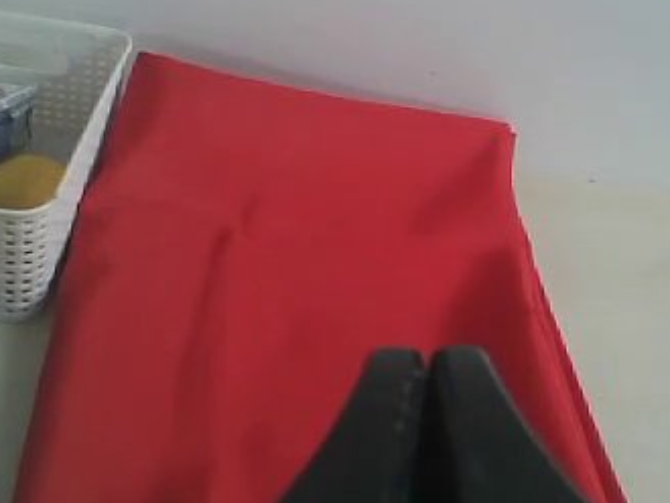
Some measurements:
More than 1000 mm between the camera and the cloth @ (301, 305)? No
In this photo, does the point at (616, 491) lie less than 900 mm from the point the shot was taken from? Yes
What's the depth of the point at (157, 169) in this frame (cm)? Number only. 68
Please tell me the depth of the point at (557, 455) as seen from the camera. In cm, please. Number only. 55
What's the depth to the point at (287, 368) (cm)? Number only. 60
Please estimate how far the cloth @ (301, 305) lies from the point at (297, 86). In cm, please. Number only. 20
